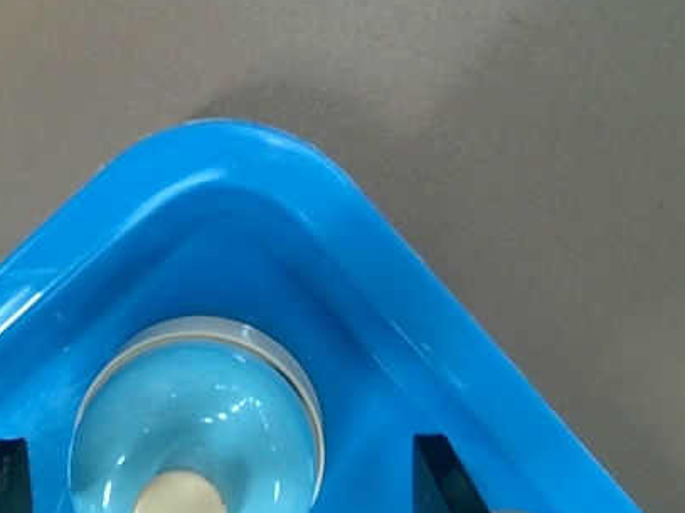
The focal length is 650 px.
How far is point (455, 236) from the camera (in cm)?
17.1
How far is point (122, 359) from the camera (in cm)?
15.9
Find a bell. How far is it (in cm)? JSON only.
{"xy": [197, 478], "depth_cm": 13.4}
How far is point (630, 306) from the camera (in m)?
0.17
